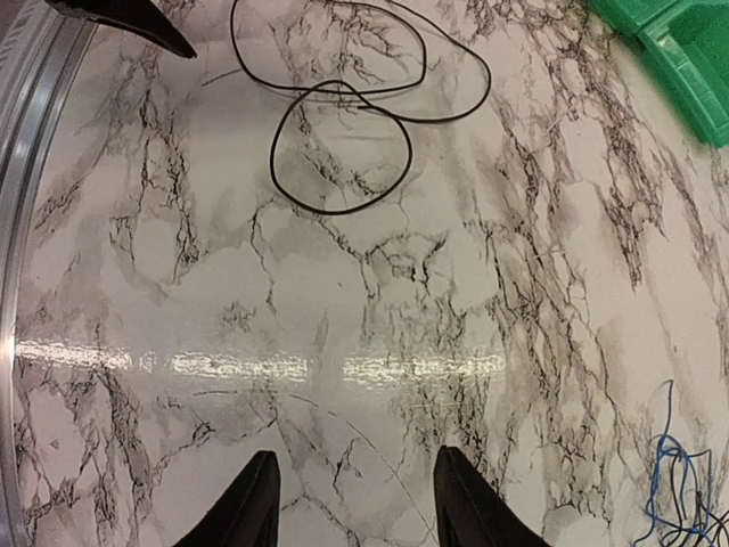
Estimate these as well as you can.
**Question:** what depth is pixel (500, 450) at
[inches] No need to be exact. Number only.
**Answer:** 7

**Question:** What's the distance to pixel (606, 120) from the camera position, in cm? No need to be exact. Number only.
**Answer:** 24

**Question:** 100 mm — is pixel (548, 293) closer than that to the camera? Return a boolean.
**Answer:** false

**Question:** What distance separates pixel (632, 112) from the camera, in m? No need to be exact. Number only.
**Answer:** 0.24

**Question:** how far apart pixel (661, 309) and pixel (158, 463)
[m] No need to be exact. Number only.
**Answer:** 0.31

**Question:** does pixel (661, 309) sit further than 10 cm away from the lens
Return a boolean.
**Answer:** true

